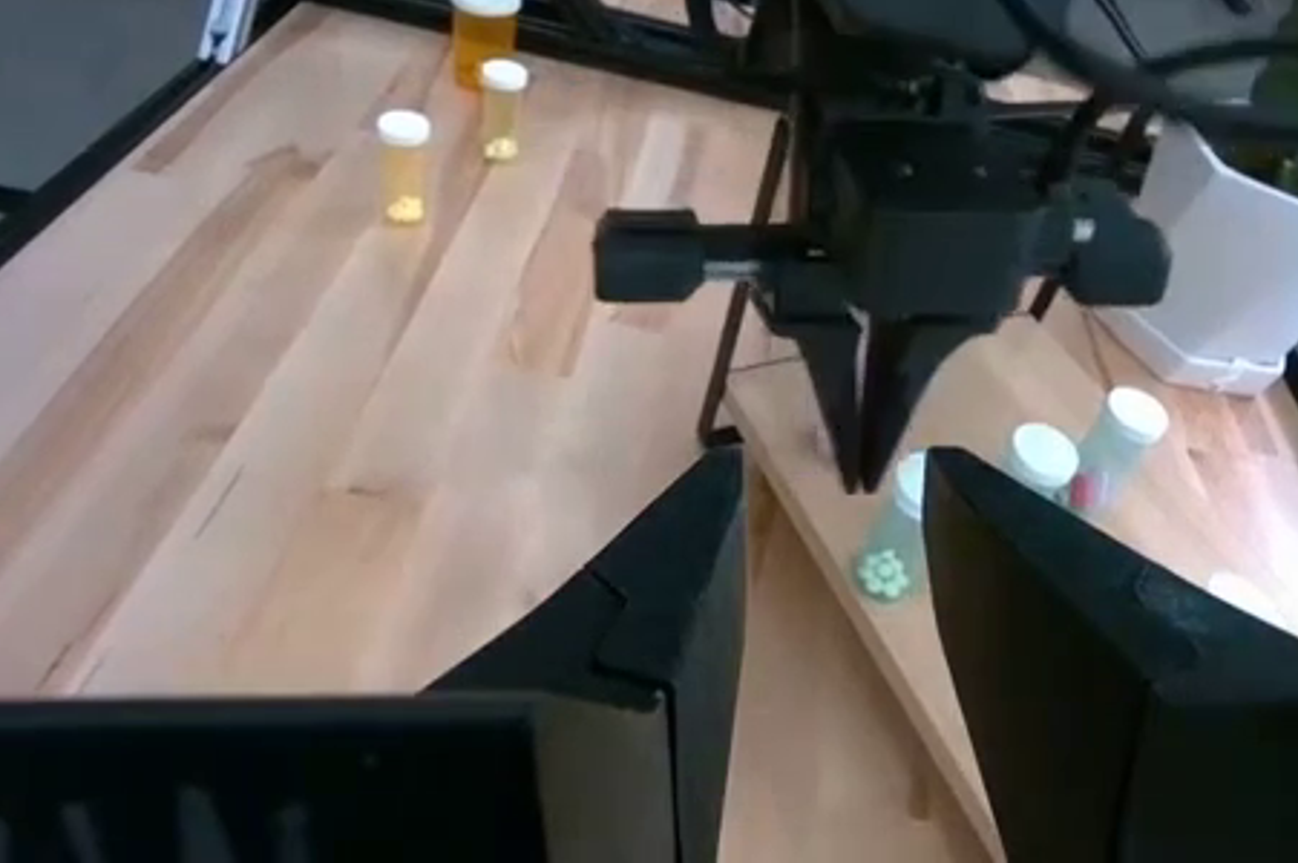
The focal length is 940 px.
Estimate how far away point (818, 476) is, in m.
0.399
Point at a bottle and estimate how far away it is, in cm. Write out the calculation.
Position in the image: (404, 128)
Endpoints: (404, 110), (404, 222)
Apparent span = 222 - 110 = 112 px
Physical span ~ 6.3 cm
Distance from the camera = focal length * physical span / apparent span = 940 * 6.3 / 112 = 52.9 cm
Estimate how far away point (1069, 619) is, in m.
0.070
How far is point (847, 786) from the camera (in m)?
0.346
